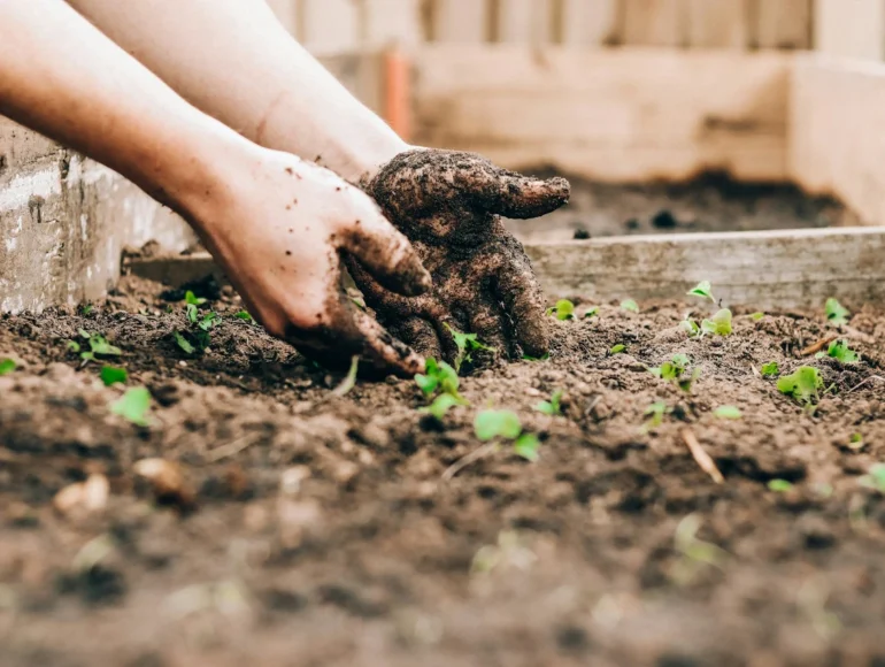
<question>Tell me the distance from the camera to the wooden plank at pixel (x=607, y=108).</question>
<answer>about 330 cm</answer>
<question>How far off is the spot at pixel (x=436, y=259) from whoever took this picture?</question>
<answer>about 165 cm</answer>
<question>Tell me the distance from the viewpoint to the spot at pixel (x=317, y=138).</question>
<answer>about 173 cm</answer>
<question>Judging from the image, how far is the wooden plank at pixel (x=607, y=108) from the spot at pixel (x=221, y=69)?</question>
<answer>about 171 cm</answer>
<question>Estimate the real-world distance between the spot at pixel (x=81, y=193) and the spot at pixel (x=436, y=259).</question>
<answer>about 51 cm</answer>
